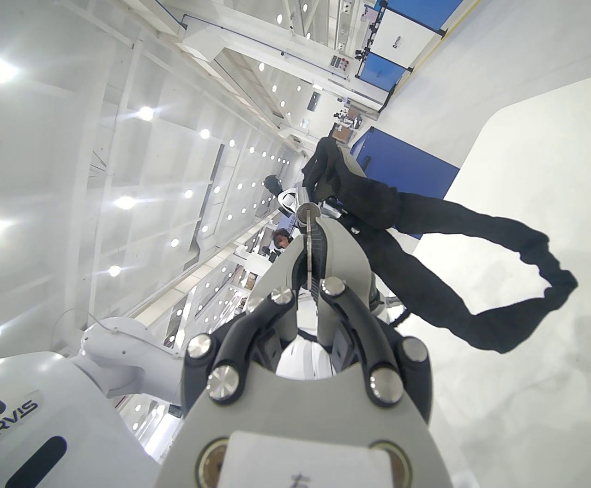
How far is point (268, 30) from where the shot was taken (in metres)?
3.373

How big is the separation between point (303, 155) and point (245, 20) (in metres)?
3.374

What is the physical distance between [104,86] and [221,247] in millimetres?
4357

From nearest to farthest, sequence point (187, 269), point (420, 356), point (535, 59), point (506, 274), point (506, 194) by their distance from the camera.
point (420, 356) < point (506, 274) < point (506, 194) < point (535, 59) < point (187, 269)

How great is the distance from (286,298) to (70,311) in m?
4.618

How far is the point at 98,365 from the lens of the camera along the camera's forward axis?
0.338 meters

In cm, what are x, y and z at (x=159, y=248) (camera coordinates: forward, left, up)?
(435.2, 288.4, -25.0)

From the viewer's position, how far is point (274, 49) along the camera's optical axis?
12.039ft

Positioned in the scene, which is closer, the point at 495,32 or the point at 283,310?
the point at 283,310

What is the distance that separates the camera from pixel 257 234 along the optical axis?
20.485ft

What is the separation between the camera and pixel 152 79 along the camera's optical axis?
287.3 centimetres

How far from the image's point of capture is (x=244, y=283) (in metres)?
5.936

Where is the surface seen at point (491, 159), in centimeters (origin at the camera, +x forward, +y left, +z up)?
(48.5, -42.2, 17.2)

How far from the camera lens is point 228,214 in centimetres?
616.1

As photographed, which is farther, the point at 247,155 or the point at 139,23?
the point at 247,155

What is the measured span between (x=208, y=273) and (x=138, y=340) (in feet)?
18.186

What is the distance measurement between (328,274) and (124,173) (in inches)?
159.62

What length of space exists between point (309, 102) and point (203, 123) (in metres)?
3.065

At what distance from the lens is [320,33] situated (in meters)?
5.226

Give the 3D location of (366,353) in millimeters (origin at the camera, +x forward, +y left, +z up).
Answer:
(67, -19, -35)

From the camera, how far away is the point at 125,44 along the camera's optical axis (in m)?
2.358

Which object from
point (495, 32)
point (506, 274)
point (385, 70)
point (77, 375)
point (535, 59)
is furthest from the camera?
point (385, 70)
